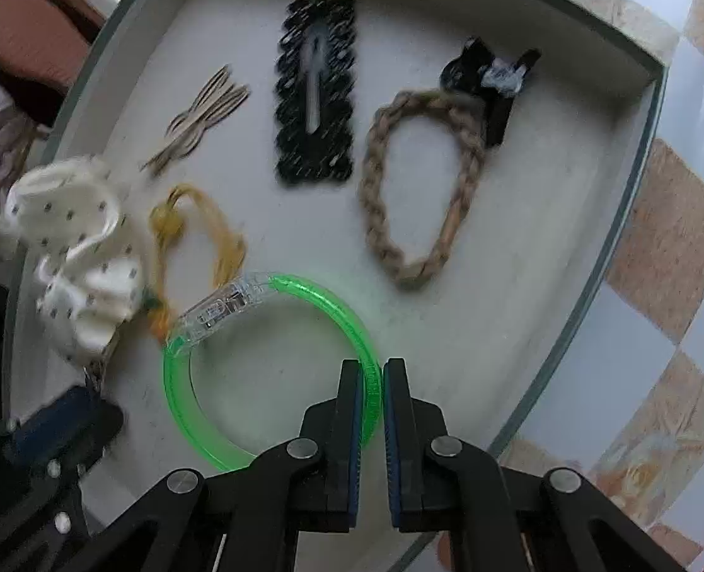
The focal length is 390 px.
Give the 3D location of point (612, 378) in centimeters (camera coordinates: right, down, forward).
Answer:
(10.0, 3.7, 12.2)

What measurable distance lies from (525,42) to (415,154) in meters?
0.06

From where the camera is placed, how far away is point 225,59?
5.45 inches

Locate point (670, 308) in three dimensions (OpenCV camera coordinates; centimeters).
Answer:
(12.6, 1.0, 11.5)

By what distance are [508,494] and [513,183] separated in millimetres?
100

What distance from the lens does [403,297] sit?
0.434ft

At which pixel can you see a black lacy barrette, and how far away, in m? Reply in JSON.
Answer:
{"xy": [317, 91], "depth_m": 0.126}

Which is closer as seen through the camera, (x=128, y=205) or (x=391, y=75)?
(x=391, y=75)

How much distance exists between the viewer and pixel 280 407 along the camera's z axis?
0.471ft

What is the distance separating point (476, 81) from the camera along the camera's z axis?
108mm

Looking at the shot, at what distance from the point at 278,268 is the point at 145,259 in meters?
0.06

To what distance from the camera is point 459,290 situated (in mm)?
129

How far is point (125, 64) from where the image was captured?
13.7 centimetres

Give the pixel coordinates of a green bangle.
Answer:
(266, 368)

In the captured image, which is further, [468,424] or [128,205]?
[128,205]

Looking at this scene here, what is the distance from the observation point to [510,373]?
4.95 inches

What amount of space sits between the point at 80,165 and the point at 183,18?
89 millimetres

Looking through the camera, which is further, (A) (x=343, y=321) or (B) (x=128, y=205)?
(B) (x=128, y=205)

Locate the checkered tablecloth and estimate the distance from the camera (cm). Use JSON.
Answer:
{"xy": [695, 223], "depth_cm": 11.0}

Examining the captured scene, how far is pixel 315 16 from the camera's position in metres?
0.12
